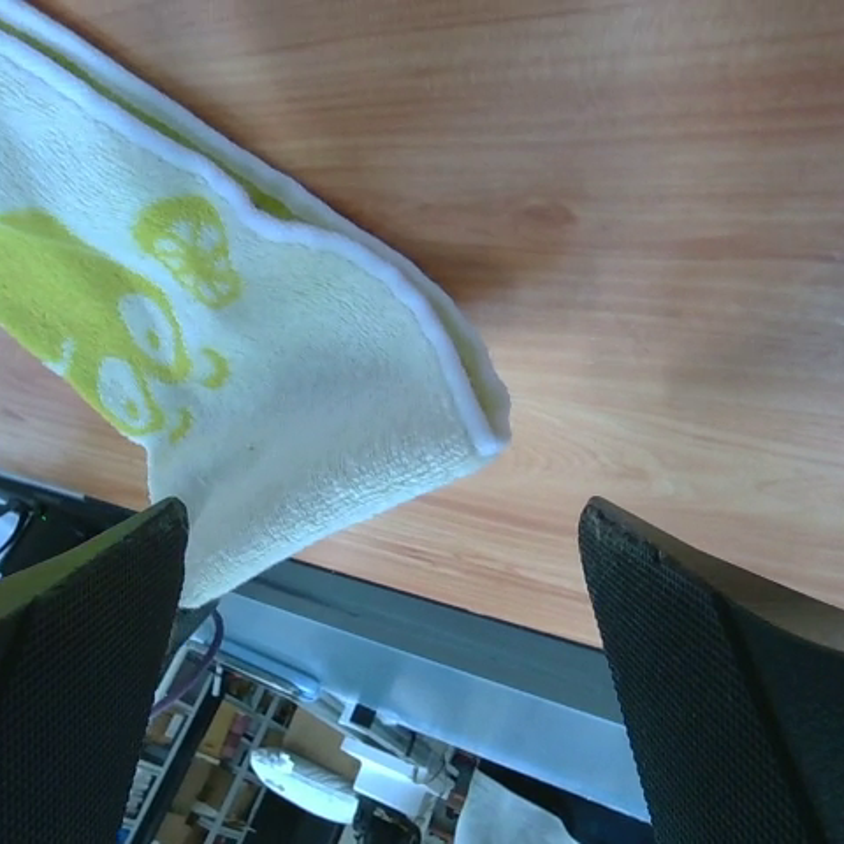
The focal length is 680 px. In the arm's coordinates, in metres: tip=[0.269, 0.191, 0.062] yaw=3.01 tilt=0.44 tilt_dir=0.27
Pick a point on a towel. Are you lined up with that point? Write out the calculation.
Towel: at (301, 385)
Spot straight below the gripper: (387, 506)
Offset right in the image ~ -0.034 m
Offset up in the image ~ -0.003 m
Image right, in the arm's axes = (cos(yaw), sin(yaw)) = (cos(3.01), sin(3.01)) = (-0.991, 0.131)
Image up, in the arm's axes = (-sin(yaw), cos(yaw)) = (-0.131, -0.991)
Move = offset right * image right + offset up * image up = -0.034 * (-0.991, 0.131) + (-0.003) * (-0.131, -0.991) = (0.034, -0.001) m
Target = tip + move = (0.269, 0.191) + (0.034, -0.001) = (0.303, 0.190) m
Distance to move = sqrt(0.034**2 + (-0.001)**2) = 0.034 m
Lined up (within 0.02 m)? 0.034 >= 0.02, so no
